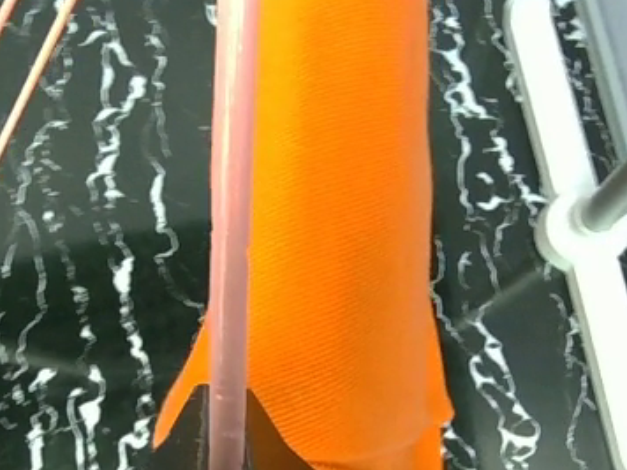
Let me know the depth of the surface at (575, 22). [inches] 22.7 in
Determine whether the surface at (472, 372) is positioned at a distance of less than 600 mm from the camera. yep
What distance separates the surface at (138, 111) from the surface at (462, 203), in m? 0.270 m
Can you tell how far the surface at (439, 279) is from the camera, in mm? 523 mm
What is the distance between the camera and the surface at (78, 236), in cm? 54.3 cm
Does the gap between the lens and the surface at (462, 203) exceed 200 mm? yep
